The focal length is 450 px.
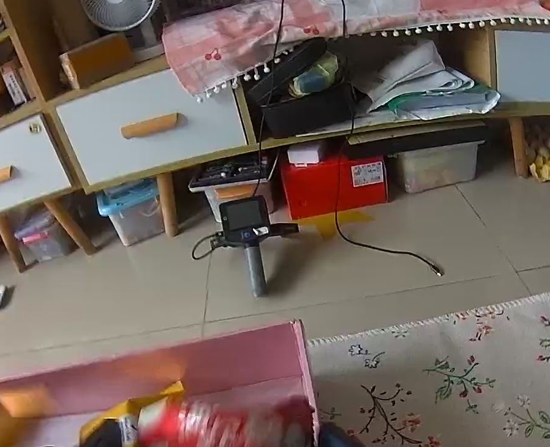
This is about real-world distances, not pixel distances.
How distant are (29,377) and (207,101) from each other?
71.8cm

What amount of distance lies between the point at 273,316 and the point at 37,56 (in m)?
0.72

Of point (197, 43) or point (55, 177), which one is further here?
point (55, 177)

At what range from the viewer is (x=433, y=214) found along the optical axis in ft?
3.13

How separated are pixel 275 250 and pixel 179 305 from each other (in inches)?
8.92

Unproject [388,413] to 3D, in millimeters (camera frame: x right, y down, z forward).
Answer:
(65, 100, 229)

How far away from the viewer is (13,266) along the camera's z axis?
111.9 centimetres

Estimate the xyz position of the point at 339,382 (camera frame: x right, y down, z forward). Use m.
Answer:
(0.039, 0.091, 0.252)

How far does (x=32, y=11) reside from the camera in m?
0.82

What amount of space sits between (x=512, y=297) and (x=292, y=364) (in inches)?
24.52

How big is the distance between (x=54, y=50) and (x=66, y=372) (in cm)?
88.8

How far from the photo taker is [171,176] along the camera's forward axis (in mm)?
994

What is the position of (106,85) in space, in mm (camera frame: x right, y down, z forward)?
(-321, -288, 836)

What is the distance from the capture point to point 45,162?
2.953ft

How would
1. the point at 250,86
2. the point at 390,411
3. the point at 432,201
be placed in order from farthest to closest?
the point at 432,201, the point at 250,86, the point at 390,411

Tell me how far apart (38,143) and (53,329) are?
1.329 ft

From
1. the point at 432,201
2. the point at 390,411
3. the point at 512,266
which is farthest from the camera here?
the point at 432,201

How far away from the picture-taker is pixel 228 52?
82.5 cm

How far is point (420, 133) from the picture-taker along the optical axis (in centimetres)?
93.3

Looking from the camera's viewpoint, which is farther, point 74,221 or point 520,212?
point 74,221

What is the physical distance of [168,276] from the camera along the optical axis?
3.085 ft

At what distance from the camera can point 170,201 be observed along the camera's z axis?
1.02 m

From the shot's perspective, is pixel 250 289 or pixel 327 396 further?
pixel 250 289
